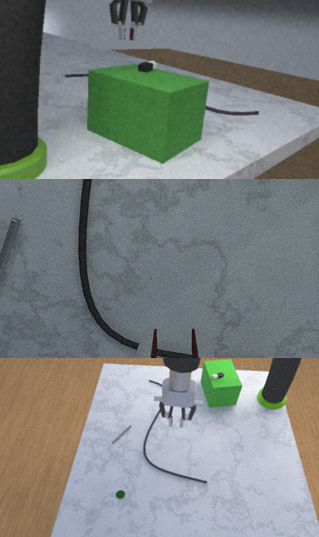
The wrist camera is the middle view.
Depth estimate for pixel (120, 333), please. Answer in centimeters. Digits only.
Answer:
26.6
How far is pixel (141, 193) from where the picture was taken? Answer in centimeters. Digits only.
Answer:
22.0
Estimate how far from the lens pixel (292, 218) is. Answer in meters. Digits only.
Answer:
0.220
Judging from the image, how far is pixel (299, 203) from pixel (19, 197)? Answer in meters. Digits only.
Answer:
0.242
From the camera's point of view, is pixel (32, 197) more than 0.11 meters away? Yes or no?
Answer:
Yes
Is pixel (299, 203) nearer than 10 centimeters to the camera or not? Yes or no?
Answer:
No
